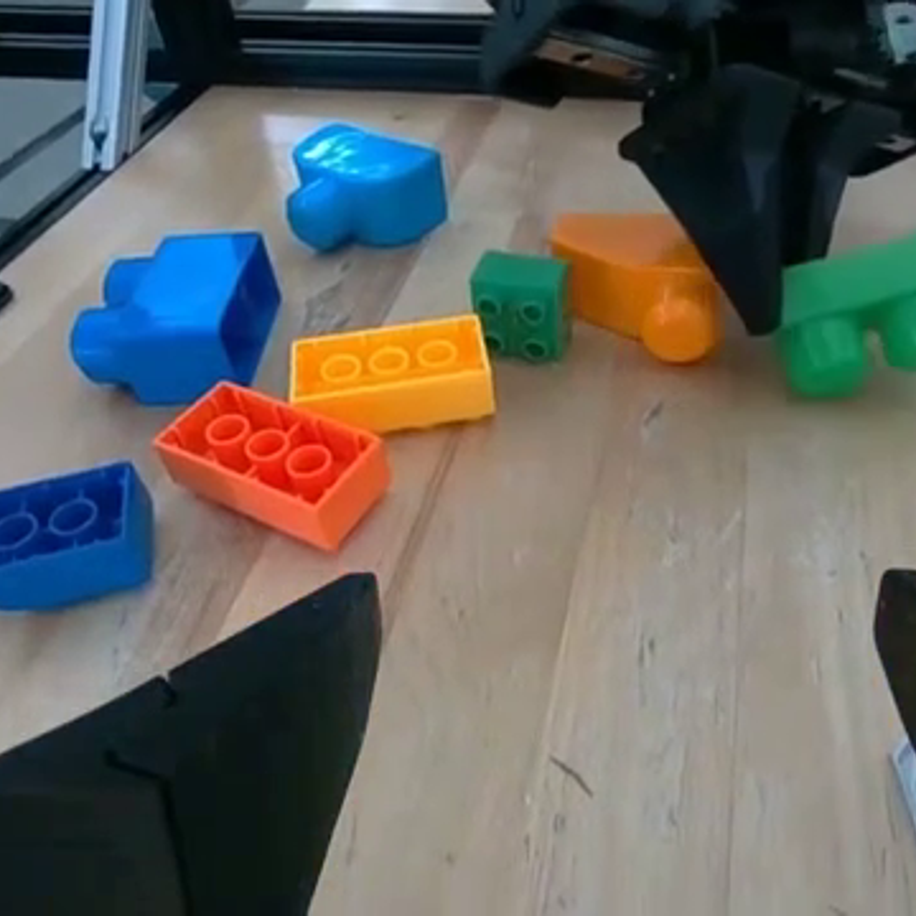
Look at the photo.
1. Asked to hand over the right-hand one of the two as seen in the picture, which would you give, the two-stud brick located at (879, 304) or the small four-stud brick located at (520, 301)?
the two-stud brick
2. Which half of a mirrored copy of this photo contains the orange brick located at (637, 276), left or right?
left
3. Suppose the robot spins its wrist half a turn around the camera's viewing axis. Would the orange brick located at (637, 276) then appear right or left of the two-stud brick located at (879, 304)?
right
